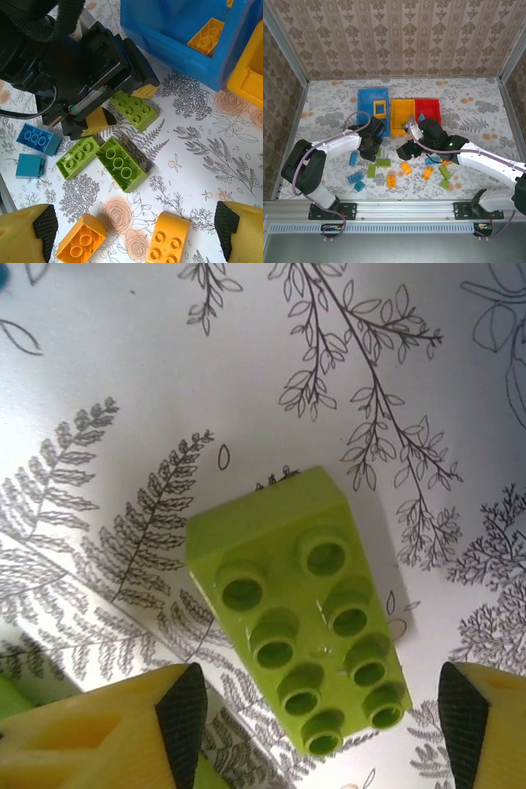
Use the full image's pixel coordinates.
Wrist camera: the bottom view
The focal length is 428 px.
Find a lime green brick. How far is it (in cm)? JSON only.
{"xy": [299, 614], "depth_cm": 8.4}
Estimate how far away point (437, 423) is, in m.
0.10
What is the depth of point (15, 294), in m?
0.07
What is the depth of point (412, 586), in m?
0.12
